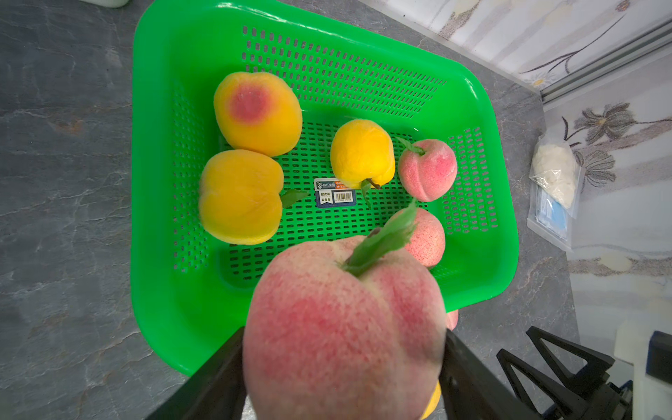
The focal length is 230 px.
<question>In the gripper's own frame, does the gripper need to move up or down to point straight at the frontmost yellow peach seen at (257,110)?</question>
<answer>up</answer>
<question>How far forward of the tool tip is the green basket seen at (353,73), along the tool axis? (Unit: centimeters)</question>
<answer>23.5</answer>
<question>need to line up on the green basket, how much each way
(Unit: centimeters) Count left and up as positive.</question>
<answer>-1.4, 9.5</answer>
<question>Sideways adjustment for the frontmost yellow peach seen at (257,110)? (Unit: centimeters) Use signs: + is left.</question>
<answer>7.0</answer>
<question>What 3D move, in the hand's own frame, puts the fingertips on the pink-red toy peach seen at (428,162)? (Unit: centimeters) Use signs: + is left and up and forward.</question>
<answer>-10.9, 0.3, 22.3</answer>
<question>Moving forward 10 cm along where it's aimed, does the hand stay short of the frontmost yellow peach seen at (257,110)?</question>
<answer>yep</answer>
